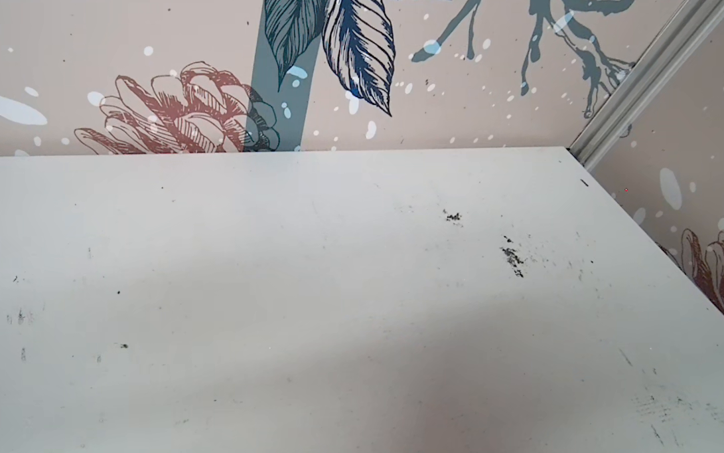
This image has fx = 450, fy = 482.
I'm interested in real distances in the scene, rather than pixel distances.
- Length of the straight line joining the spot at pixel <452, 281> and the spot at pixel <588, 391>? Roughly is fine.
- approximately 0.17 metres
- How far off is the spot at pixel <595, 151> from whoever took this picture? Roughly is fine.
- approximately 0.93 metres
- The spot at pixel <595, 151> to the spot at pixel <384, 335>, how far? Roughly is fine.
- approximately 0.64 metres
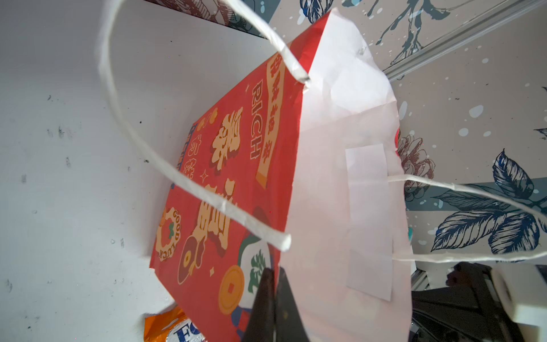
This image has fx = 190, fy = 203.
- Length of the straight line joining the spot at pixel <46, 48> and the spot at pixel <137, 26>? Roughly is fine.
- approximately 0.12 metres
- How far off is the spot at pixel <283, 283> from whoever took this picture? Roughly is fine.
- approximately 0.08 metres
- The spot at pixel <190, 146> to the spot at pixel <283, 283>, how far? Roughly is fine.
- approximately 0.22 metres
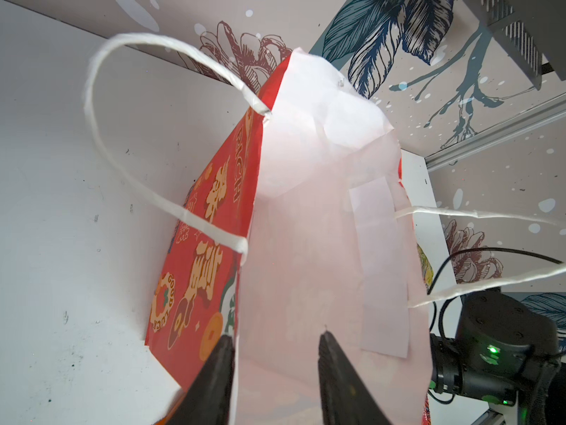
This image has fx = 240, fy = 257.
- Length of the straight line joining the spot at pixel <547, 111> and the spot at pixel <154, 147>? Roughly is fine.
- approximately 0.96 metres
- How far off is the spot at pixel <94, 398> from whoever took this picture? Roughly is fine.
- approximately 0.26 metres
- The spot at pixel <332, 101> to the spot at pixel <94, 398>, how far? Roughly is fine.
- approximately 0.37 metres
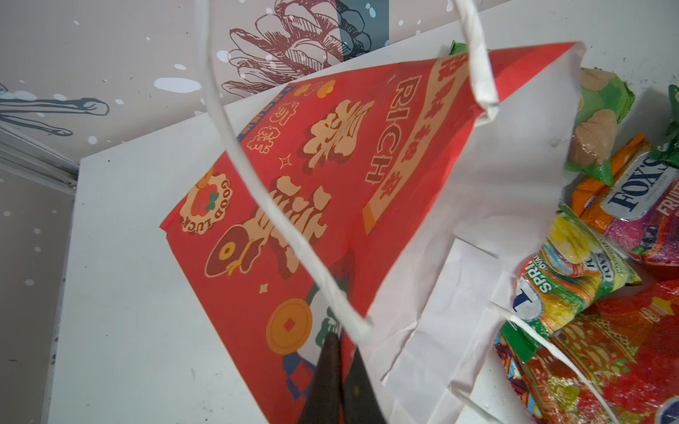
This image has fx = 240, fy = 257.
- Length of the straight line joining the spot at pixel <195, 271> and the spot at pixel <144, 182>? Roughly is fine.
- approximately 0.31 metres
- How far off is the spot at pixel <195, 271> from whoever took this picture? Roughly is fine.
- approximately 0.18 metres
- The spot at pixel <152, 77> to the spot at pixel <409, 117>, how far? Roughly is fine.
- approximately 0.43 metres
